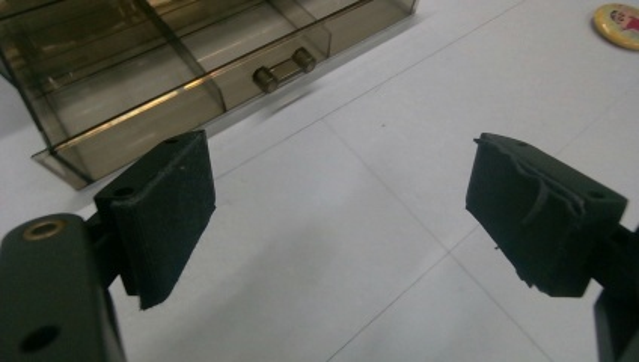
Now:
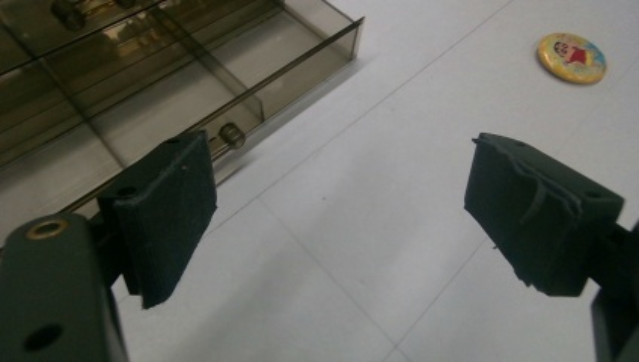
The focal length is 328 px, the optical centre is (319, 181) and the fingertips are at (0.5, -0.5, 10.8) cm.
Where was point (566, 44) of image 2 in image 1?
[623, 13]
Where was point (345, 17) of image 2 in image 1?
out of view
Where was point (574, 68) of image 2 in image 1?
[630, 35]
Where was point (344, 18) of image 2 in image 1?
out of view
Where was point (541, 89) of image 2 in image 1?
[595, 53]
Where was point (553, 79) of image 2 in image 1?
[608, 44]
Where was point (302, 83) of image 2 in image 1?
[366, 26]
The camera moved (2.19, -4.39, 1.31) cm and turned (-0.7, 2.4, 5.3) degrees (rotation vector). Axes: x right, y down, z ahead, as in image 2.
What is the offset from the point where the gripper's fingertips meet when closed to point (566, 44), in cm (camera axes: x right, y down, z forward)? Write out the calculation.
Same point in image 1: (623, 13)
Lens distortion: small
Corrected for the turn = (623, 13) rotated by (0.7, -2.4, -5.3) degrees = (584, -12)
Shift in y = -12 - 44 = -56 px
Pixels from centre = -12 - 181 = -193 px
Depth = (focal length * move down - pixels from centre * move ahead) / shift = (328 * (-4.39) - (-193) * 1.31) / (-56) = (-1439.92 - (-252.83)) / (-56) = -1187.09 / (-56) = 21.2 cm
Right of the camera = (x - centre x) * depth / focal length = (566 - 319) * 21.2 / 328 = 16.0 cm
Down from the camera = (y - centre y) * depth / focal length = (44 - 181) * 21.2 / 328 = -8.9 cm
Offset = (right, down, depth) - fingertips = (16.0, -8.9, 21.2) - (0.5, -0.5, 10.8) = (15.5, -8.4, 10.4) cm
Is that point where the fingertips would close? no
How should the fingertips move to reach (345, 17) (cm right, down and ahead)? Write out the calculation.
Same point in image 1: out of view, so can't triangulate
Estimated depth: about 21.1 cm
Right of the camera = (x - centre x) * depth / focal length = (345 - 319) * 21.1 / 328 = 1.7 cm
Down from the camera = (y - centre y) * depth / focal length = (17 - 181) * 21.1 / 328 = -10.6 cm
Offset = (right, down, depth) - fingertips = (1.7, -10.6, 21.1) - (0.5, -0.5, 10.8) = (1.2, -10.1, 10.3) cm
Is that point where the fingertips would close? no
